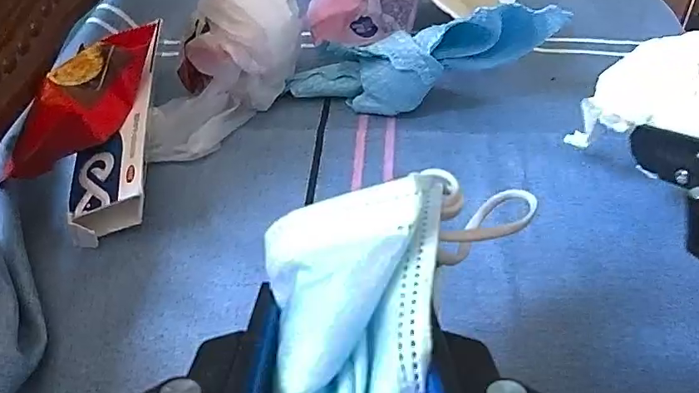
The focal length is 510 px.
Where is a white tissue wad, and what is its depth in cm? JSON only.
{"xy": [247, 17], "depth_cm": 22.3}
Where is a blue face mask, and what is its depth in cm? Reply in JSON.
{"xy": [353, 260], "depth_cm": 9.8}
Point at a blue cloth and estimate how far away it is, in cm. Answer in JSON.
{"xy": [386, 76], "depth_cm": 24.3}
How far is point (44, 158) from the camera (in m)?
0.206
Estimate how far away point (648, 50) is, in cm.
17.4
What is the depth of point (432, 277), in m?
0.098
